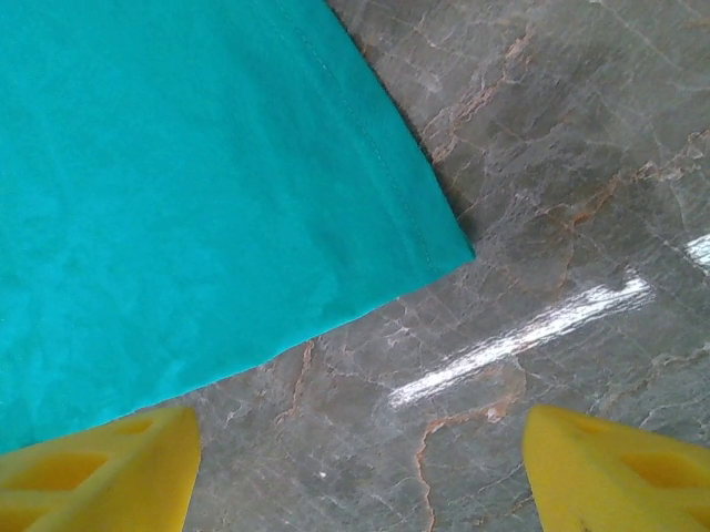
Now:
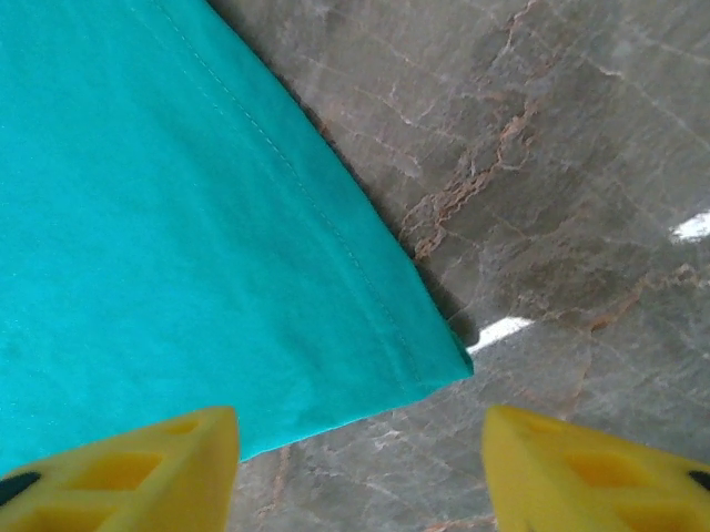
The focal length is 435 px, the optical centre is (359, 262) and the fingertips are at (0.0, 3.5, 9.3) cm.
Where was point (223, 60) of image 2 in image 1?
out of view
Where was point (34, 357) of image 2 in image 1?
[92, 270]
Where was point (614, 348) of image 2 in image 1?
[592, 239]
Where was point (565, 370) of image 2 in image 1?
[552, 262]
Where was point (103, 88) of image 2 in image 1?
[185, 19]
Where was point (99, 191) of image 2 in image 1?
[170, 110]
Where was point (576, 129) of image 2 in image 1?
[565, 47]
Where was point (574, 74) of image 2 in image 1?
[565, 2]
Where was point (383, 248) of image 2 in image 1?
[406, 150]
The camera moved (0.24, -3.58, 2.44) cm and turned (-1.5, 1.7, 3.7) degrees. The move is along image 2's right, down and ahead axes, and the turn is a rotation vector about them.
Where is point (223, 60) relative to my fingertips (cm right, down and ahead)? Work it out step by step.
Same point in image 1: out of view, so can't triangulate
Depth by eye ≈ 10.9 cm
Right of the camera = (x - centre x) · depth / focal length = (223 - 359) · 10.9 / 435 = -3.4 cm
Down from the camera = (y - centre y) · depth / focal length = (60 - 262) · 10.9 / 435 = -5.1 cm
Offset = (right, down, depth) - fingertips = (-3.4, -5.1, 10.9) - (0.0, 3.5, 9.3) = (-3.4, -8.6, 1.6) cm
Is that point where the fingertips would close? no
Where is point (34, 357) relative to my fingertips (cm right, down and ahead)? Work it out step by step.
Same point in image 1: (92, 270)
Lens distortion: small
Without the rotation = (92, 270) rotated by (1.5, -1.7, -3.7) degrees = (75, 277)
Parallax in y = 277 - 357 = -80 px
Pixels from centre = 277 - 262 = 15 px
Depth = (focal length · move down - pixels from centre · move ahead) / parallax = (435 · (-3.58) - 15 · 2.44) / (-80) = (-1557.3 - 36.6) / (-80) = -1593.9 / (-80) = 19.9 cm
Right of the camera ≈ -15.0 cm
Down from the camera ≈ 4.4 cm
Offset = (right, down, depth) - fingertips = (-15.0, 4.4, 19.9) - (0.0, 3.5, 9.3) = (-15.0, 0.9, 10.6) cm
Is that point where the fingertips would close? no
